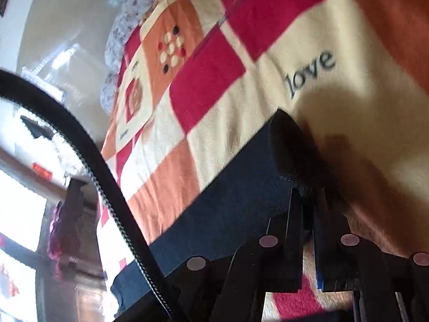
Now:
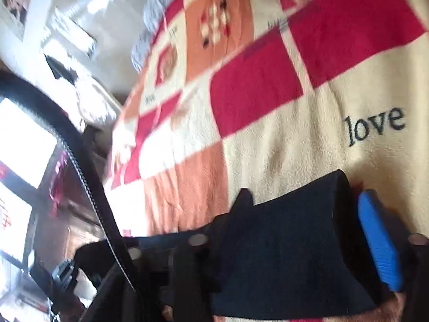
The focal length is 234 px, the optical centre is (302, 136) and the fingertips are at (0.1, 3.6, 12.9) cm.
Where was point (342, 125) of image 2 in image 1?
[283, 84]
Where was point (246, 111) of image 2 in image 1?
[202, 102]
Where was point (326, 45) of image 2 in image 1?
[258, 23]
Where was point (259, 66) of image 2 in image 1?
[206, 60]
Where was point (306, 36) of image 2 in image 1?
[241, 22]
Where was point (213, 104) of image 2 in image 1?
[174, 106]
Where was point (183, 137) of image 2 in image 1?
[153, 146]
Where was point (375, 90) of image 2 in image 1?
[304, 45]
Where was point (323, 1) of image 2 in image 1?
out of view
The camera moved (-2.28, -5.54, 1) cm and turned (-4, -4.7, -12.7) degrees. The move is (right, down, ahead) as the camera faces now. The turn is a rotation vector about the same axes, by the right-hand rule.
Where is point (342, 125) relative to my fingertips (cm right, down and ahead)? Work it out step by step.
In image 1: (283, 84)
Lens distortion: small
Corrected for the turn = (283, 84) rotated by (4, 4.7, 12.7) degrees = (316, 66)
Shift in y = 66 - 125 = -59 px
Pixels from centre = 66 - 136 = -70 px
Depth = (focal length * move down - pixels from centre * move ahead) / shift = (234 * (-5.54) - (-70) * 1) / (-59) = (-1296.36 - (-70)) / (-59) = -1226.36 / (-59) = 20.8 cm
Right of the camera = (x - centre x) * depth / focal length = (342 - 302) * 20.8 / 234 = 3.6 cm
Down from the camera = (y - centre y) * depth / focal length = (125 - 136) * 20.8 / 234 = -1.0 cm
Offset = (right, down, depth) - fingertips = (3.6, -1.0, 20.8) - (0.1, 3.6, 12.9) = (3.5, -4.6, 7.9) cm
Between the fingers? no
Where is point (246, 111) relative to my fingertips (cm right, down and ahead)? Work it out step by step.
In image 1: (202, 102)
Lens distortion: too large to triangulate
Depth ≈ 26.2 cm
Right of the camera = (x - centre x) * depth / focal length = (246 - 302) * 26.2 / 234 = -6.3 cm
Down from the camera = (y - centre y) * depth / focal length = (111 - 136) * 26.2 / 234 = -2.8 cm
Offset = (right, down, depth) - fingertips = (-6.3, -2.8, 26.2) - (0.1, 3.6, 12.9) = (-6.4, -6.4, 13.3) cm
Between the fingers? no
